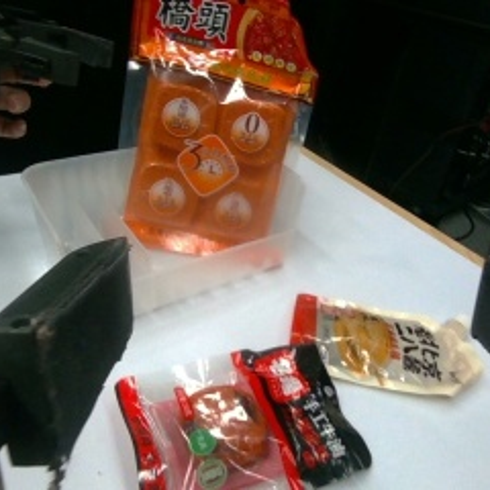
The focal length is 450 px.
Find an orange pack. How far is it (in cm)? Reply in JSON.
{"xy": [209, 154], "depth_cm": 43.6}
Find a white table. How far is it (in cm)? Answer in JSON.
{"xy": [399, 246], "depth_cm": 53.0}
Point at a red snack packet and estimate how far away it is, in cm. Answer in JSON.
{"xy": [221, 429], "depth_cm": 28.5}
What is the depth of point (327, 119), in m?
1.75
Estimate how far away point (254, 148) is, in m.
0.43
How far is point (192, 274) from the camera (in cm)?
38.8
